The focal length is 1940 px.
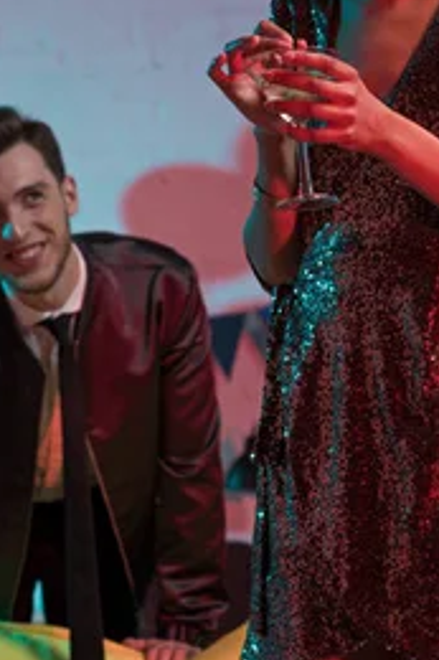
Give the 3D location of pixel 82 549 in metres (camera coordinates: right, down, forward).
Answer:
(-0.26, 0.42, 3.69)

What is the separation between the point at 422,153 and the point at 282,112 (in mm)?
135

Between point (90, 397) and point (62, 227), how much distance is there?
13.8 inches

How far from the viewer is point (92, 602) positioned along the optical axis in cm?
349

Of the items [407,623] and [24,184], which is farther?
[24,184]

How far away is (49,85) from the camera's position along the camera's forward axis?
4.62 meters

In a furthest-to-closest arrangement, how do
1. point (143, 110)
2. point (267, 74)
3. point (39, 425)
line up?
point (143, 110)
point (39, 425)
point (267, 74)

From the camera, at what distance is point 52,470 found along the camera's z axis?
3.87 meters

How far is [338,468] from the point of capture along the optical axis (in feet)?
6.50

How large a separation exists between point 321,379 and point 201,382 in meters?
1.94

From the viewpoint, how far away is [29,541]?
3854 mm

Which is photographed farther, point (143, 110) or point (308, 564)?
point (143, 110)

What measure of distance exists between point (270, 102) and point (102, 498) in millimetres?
2097

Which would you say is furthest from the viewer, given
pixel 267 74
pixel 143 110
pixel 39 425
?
pixel 143 110

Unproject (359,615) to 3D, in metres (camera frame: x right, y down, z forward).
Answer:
(0.14, 0.29, 1.94)

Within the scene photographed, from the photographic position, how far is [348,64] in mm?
1937

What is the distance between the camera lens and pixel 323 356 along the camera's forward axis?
200cm

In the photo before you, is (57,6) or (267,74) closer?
(267,74)

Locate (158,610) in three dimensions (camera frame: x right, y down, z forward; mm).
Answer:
(-118, 544, 3763)

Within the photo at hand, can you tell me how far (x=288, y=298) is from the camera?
2.07 metres

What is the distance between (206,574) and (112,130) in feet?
4.16

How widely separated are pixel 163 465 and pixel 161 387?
159 millimetres

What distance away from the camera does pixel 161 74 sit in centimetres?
461
